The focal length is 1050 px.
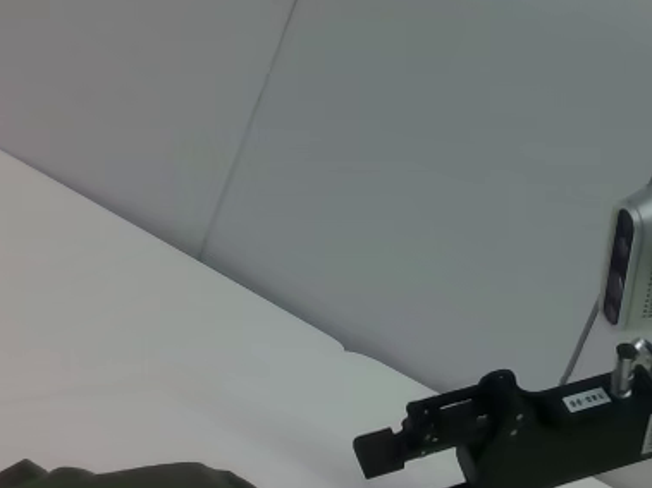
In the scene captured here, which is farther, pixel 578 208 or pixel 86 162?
pixel 86 162

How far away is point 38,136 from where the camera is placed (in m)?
1.161

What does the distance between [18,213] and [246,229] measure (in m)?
0.214

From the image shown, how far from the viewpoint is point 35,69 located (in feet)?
3.809

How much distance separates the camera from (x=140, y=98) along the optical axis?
110.2 cm

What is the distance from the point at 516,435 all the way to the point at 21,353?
0.325 metres

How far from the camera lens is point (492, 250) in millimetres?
921

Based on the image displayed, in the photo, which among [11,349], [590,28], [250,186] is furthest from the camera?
[250,186]

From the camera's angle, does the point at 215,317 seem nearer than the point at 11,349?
No

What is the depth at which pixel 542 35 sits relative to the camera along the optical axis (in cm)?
89.9

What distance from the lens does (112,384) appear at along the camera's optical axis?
0.672 meters

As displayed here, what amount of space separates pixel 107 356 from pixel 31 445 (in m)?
0.165

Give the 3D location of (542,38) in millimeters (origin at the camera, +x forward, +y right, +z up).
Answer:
(899, 188, 178)

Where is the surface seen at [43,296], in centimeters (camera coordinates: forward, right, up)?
(78.2, -20.6, -3.8)

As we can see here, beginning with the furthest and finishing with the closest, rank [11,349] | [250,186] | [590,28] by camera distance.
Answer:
[250,186] > [590,28] > [11,349]

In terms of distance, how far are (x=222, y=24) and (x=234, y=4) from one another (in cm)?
2.4

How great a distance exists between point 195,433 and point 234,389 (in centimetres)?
10.3

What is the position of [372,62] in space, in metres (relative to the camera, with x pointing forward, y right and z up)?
(0.979, 0.044, 0.171)

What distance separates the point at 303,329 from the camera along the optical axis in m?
0.967

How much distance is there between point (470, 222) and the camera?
93.1 centimetres

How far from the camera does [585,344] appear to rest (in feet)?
2.885

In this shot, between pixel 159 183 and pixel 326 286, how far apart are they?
22.1 centimetres

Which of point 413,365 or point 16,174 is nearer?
point 413,365
